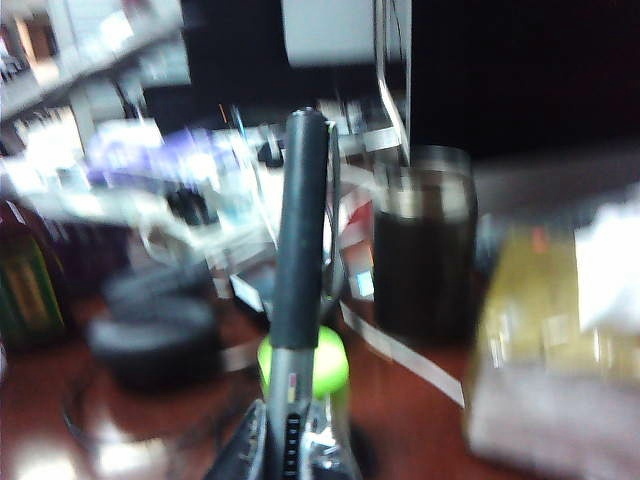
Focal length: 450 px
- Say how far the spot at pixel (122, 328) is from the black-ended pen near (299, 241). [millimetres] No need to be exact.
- My estimate is 312 mm.
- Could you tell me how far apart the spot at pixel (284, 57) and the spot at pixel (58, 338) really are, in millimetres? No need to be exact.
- Looks like 705 mm.
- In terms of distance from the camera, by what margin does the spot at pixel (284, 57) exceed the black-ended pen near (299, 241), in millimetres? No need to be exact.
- The gap is 834 mm.
